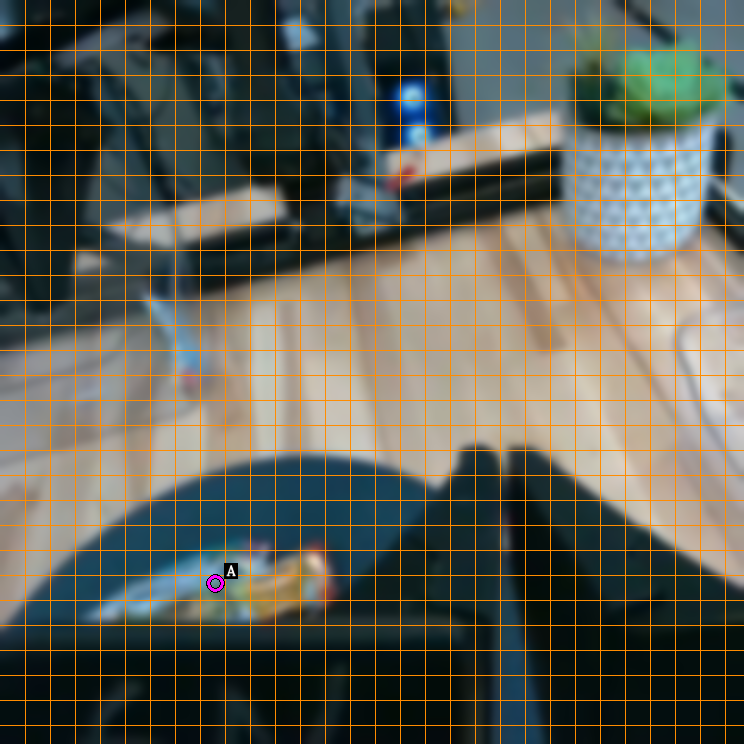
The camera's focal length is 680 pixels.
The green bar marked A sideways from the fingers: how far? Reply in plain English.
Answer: To be in line with the green bar marked A, the fingertips should slide 6.0 inches left.
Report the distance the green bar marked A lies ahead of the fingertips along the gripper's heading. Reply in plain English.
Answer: Projected onto the approach axis, the distance from the fingertips to the green bar marked A comes to 9.2 inches.
